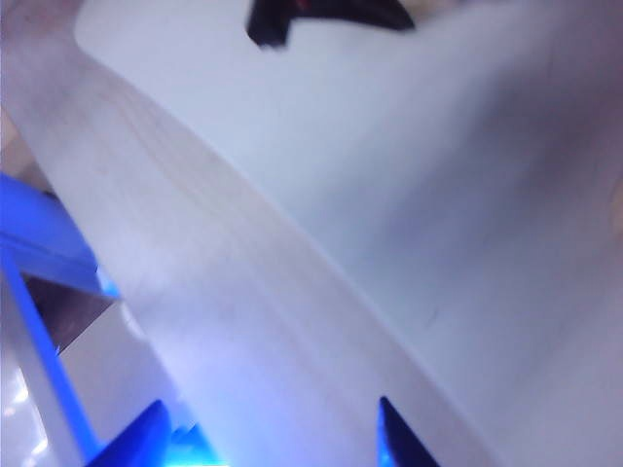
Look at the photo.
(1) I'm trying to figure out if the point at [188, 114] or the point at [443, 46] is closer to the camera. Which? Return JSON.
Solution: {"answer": "point at [443, 46]"}
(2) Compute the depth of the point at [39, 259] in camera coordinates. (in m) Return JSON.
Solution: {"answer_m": 0.914}
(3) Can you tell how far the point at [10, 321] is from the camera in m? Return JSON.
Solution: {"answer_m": 0.430}
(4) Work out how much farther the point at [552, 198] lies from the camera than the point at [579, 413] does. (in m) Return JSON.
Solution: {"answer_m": 0.036}
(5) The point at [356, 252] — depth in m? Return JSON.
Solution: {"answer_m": 0.273}
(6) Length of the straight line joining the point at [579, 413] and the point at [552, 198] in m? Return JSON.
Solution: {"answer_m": 0.110}
